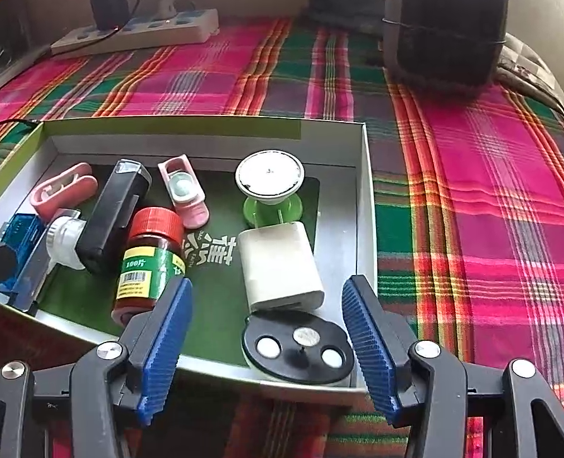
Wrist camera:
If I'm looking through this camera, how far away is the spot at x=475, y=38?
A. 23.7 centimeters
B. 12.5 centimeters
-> A
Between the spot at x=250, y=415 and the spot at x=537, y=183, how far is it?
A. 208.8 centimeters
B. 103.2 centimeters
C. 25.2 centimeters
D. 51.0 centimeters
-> C
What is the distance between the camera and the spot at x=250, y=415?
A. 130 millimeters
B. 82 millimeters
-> A
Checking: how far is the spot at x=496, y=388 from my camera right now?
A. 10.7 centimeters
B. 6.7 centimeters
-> B
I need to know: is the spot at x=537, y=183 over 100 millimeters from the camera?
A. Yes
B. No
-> A
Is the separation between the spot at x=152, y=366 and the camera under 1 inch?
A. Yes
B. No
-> B
